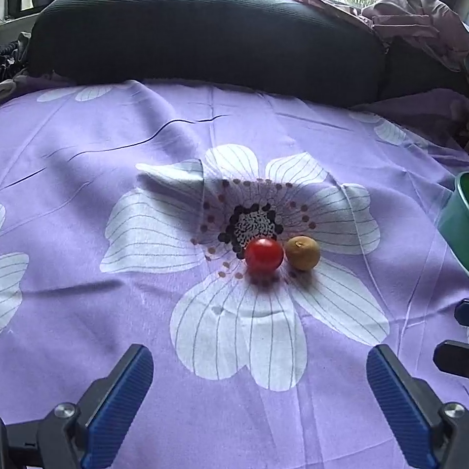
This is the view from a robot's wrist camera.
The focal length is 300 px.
(1) How about the shiny red tomato, does it exceed 1 centimeter across? Reply YES or NO.
Solution: YES
(2) How about the dull tan little fruit, does it exceed 1.1 centimeters across? Reply YES or NO.
Solution: YES
